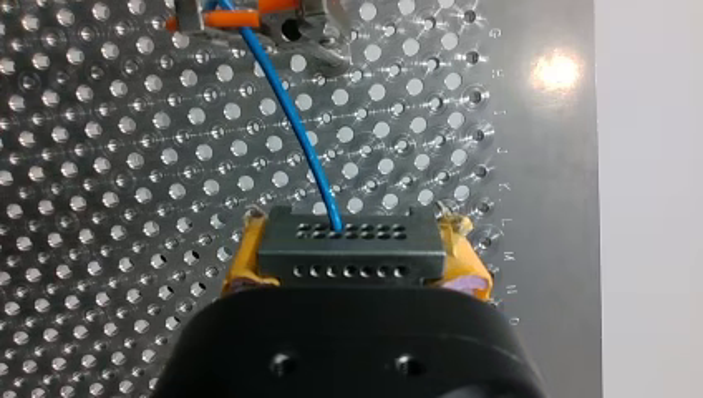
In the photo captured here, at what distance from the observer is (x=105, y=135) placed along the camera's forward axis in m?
0.289

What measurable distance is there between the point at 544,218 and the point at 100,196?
26.7 centimetres

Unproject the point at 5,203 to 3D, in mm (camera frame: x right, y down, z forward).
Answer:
(-208, -6, 299)

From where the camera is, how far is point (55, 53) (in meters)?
0.279

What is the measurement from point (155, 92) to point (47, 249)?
12.1 centimetres

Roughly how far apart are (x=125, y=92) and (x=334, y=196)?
133mm

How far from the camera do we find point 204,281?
1.045ft

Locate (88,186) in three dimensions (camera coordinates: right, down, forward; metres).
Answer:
(-0.157, -0.016, 0.297)

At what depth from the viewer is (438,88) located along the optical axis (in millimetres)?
290

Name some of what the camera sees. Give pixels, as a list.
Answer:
- clip (290, 29)

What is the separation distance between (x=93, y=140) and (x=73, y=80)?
0.112 feet

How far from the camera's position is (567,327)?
1.046 ft

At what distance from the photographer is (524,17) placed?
0.278m

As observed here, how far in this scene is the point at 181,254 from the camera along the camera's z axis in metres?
0.315

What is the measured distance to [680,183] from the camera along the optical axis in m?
0.303
